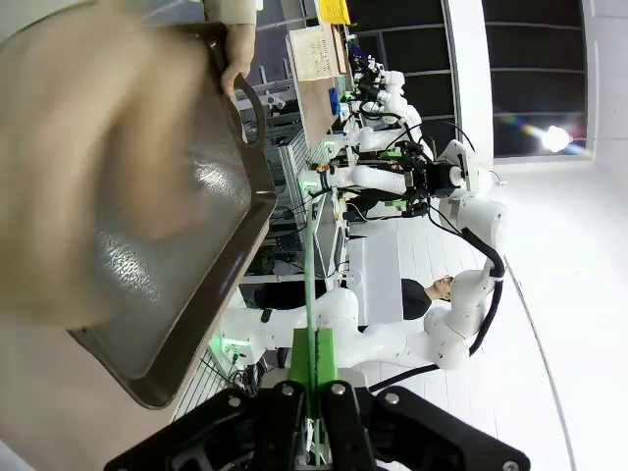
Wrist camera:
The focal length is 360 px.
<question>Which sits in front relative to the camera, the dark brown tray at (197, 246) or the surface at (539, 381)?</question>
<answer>dark brown tray at (197, 246)</answer>
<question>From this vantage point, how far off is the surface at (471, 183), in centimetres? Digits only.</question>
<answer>63.3</answer>
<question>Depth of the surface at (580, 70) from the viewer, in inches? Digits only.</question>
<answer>151.9</answer>
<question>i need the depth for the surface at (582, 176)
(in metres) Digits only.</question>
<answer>4.149</answer>
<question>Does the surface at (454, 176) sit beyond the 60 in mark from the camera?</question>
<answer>no</answer>
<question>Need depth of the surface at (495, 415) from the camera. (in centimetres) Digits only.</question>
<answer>222.1</answer>
